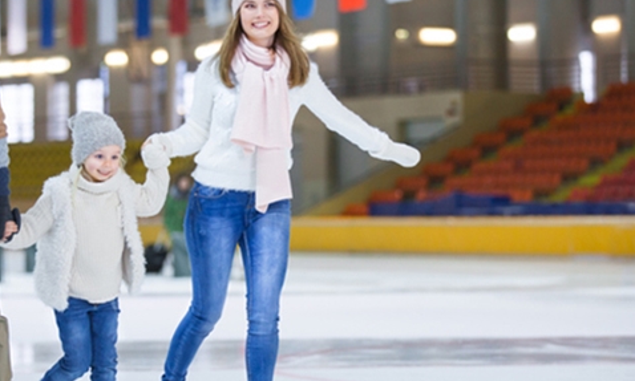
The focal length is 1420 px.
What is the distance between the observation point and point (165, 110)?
128ft

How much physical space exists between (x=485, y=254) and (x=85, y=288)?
18.4 metres

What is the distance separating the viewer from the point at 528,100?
3216cm

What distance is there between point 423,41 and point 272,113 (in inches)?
1256

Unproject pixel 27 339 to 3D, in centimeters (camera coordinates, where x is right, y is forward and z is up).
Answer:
(-179, 870, -92)

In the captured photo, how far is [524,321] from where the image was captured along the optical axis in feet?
32.5

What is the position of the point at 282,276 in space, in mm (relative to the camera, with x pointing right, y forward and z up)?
(-114, 4601, -280)

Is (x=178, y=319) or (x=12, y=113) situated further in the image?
(x=12, y=113)

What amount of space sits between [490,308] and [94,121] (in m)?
6.99

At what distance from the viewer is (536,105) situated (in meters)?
31.6

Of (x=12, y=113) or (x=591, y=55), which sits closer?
(x=591, y=55)

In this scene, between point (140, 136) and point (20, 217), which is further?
point (140, 136)

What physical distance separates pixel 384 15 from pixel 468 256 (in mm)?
12374

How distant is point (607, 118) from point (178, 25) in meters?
9.06

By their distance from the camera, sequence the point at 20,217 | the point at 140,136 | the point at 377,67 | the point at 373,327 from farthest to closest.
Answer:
1. the point at 140,136
2. the point at 377,67
3. the point at 373,327
4. the point at 20,217

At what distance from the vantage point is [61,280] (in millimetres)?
4479

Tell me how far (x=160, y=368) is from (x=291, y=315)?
11.9 ft

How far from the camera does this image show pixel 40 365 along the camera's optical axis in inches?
286

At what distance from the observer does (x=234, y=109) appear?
4.68 meters

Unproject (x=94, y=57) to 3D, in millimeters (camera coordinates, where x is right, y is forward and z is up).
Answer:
(-6501, 41119, 3882)

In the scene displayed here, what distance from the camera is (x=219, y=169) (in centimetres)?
465

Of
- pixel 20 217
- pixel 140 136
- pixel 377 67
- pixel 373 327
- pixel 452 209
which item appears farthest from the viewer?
pixel 140 136

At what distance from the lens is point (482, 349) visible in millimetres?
7981
